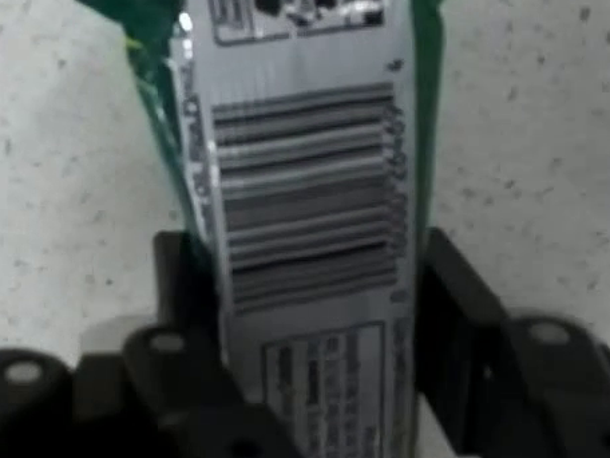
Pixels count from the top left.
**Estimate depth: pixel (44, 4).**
~18.7 centimetres

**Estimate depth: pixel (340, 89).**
~13.4 centimetres

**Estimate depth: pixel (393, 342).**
~15.5 centimetres

